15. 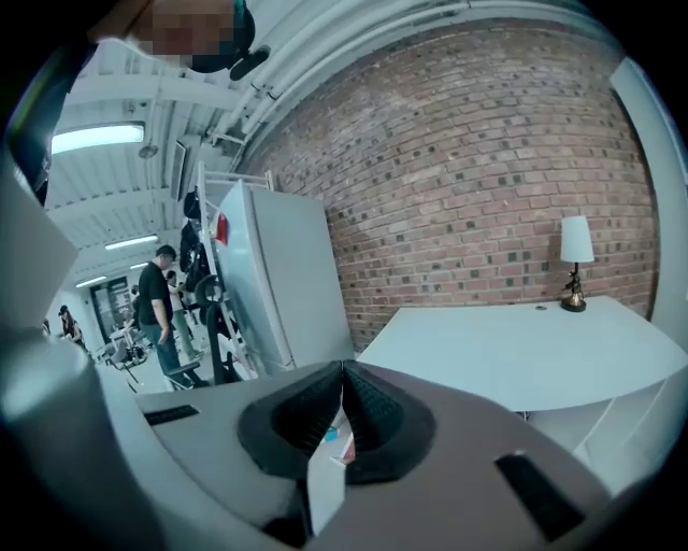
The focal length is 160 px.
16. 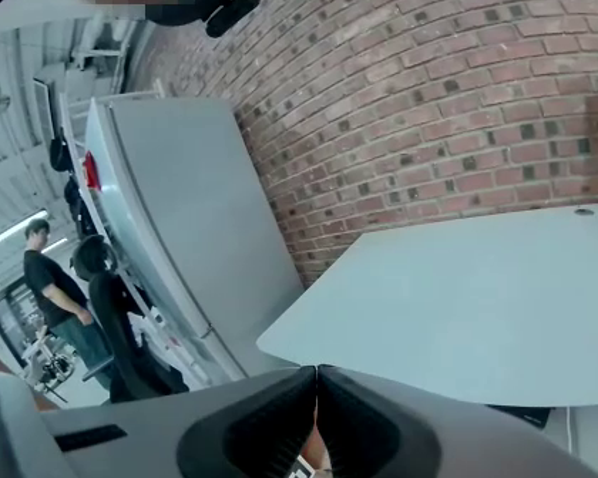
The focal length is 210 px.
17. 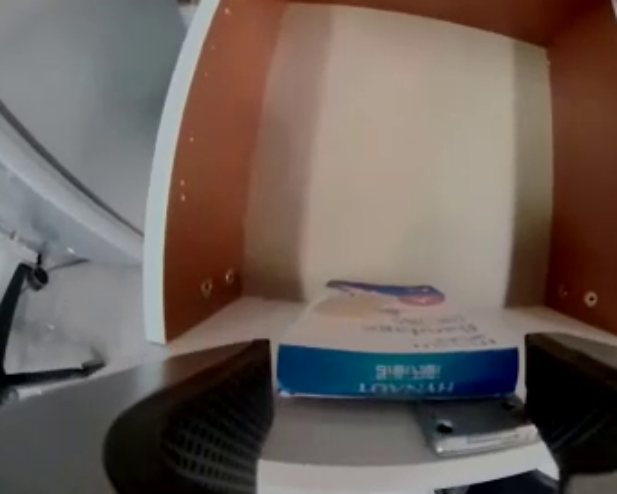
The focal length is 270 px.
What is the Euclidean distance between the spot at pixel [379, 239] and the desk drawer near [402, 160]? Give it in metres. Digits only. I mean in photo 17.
0.07

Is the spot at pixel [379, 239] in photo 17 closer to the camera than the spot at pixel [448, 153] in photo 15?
yes

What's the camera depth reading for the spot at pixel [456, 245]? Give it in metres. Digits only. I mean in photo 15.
0.71

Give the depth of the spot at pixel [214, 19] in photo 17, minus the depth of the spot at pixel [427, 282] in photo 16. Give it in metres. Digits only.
-0.26

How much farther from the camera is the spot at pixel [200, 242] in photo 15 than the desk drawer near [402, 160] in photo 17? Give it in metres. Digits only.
0.65

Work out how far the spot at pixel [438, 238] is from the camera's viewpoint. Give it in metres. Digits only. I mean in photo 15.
0.75

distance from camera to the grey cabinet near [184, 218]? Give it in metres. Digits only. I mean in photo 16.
0.68

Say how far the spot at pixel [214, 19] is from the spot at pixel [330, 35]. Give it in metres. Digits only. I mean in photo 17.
0.13

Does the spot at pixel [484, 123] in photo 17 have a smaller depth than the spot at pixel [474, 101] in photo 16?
yes

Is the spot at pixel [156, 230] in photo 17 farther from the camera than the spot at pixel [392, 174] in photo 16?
no

